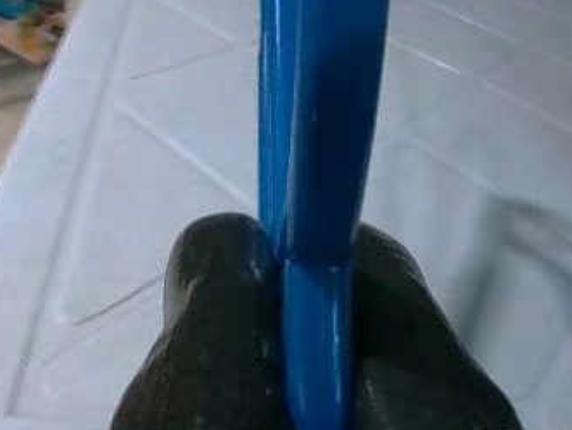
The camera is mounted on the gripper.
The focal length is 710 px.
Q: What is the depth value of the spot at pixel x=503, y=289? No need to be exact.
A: around 26cm
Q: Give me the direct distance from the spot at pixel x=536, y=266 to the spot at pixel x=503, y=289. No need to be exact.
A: around 3cm
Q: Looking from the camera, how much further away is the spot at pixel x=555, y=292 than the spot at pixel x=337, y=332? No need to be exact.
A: around 20cm
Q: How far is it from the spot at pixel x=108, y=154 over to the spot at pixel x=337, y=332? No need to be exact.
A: around 23cm
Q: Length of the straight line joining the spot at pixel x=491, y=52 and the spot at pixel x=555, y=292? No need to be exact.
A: around 25cm
